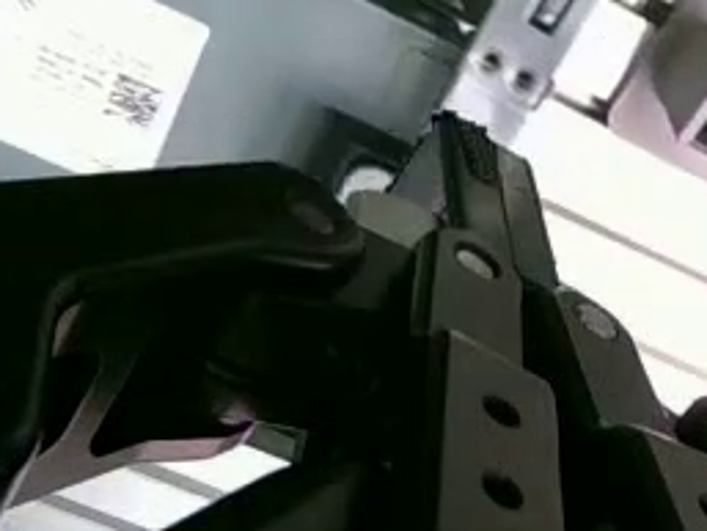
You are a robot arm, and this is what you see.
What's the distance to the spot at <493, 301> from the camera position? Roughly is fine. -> roughly 12 cm
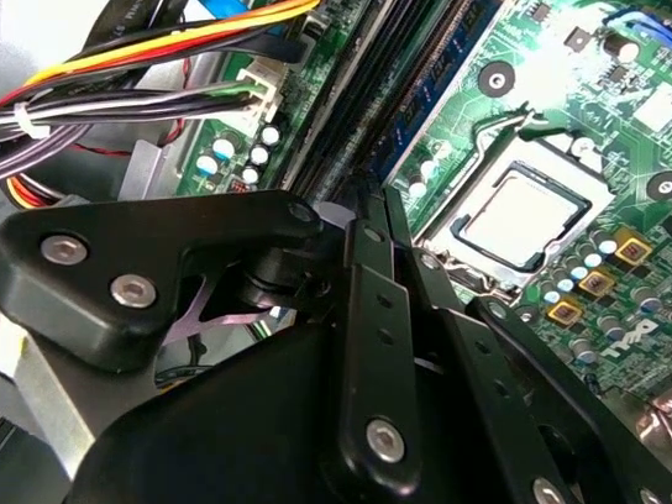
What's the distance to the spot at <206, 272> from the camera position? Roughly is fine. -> roughly 10 cm
